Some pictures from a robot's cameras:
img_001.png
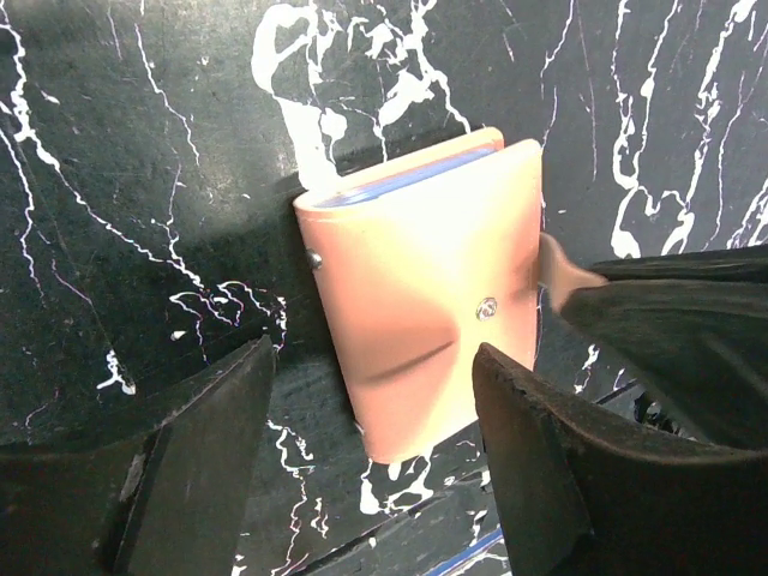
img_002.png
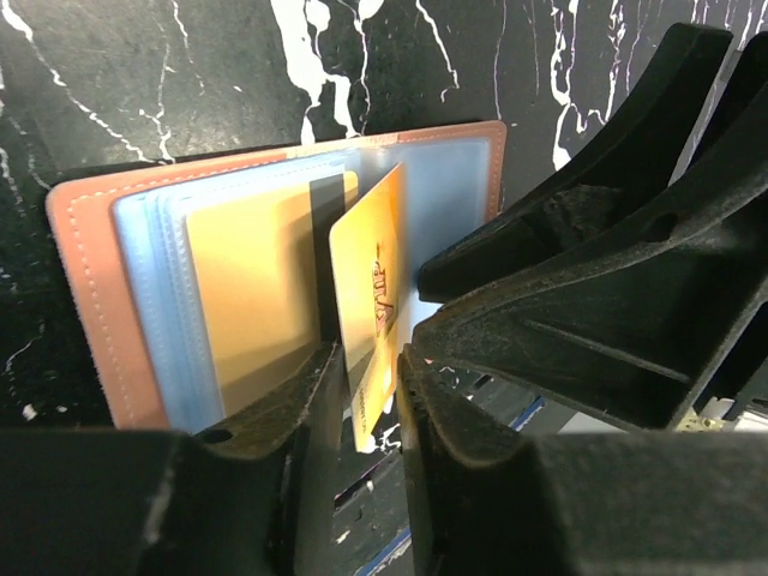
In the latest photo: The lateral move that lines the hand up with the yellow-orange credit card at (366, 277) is 1 mm left.
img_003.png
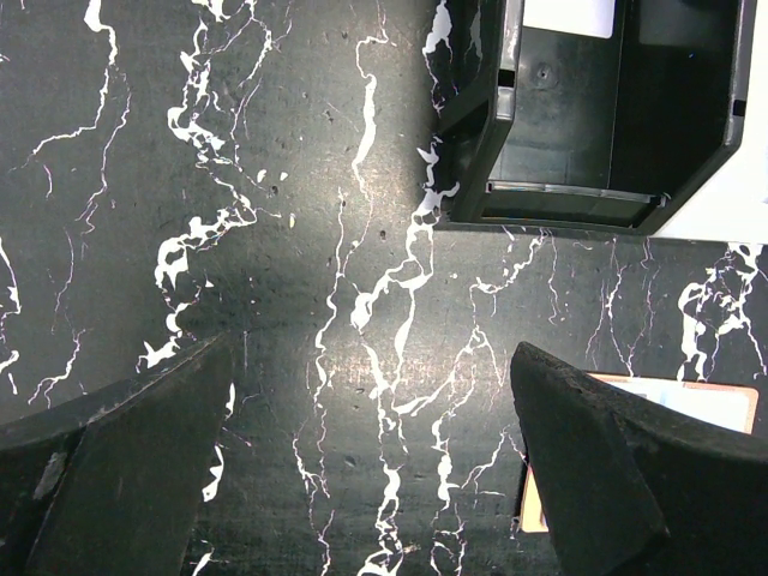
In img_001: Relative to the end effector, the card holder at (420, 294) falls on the right.
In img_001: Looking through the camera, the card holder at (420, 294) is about 142 mm away.
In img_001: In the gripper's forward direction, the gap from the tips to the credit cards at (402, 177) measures 31 mm.
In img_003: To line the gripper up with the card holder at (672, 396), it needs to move 195 mm right.
